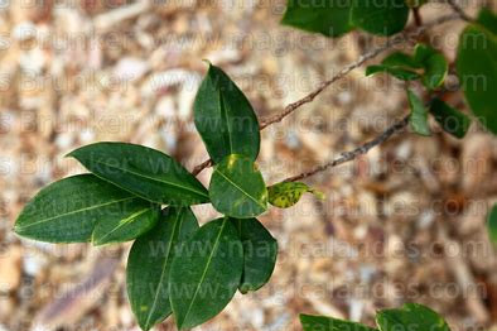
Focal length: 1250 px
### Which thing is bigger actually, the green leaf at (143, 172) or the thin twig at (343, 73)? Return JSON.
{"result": "thin twig"}

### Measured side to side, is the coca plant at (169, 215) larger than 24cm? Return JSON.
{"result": false}

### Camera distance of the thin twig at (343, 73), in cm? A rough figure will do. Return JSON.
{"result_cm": 48}

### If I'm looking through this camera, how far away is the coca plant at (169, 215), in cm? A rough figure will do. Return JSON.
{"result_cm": 45}

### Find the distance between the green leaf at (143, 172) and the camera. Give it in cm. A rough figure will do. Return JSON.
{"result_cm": 44}

